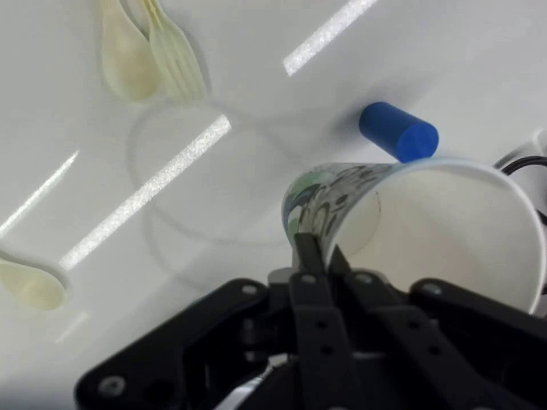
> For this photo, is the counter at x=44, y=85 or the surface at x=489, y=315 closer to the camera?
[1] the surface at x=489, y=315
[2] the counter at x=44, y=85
[1]
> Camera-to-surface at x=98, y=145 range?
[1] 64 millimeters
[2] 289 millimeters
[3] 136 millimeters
[2]
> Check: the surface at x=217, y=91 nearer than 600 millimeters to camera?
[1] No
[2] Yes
[2]
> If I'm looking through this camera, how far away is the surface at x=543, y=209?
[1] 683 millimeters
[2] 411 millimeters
[2]
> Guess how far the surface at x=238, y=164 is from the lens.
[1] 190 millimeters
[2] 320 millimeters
[2]
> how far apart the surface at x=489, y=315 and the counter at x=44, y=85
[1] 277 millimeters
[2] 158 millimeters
[1]
